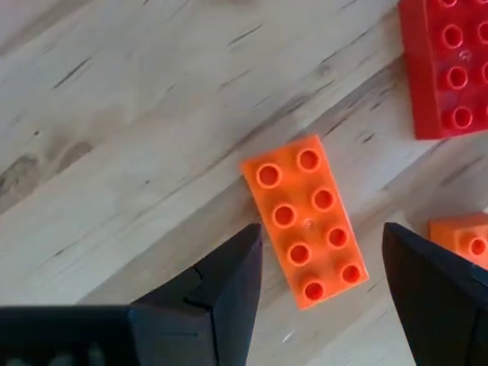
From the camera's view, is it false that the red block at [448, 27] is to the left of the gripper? Yes.
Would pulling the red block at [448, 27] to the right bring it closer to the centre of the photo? No.
